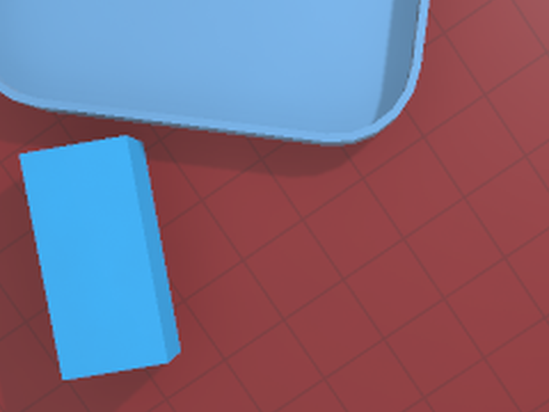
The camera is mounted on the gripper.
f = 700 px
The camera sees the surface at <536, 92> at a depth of 0.332 m.
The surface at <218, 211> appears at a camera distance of 0.342 m.
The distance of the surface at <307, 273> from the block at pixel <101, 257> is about 0.095 m.
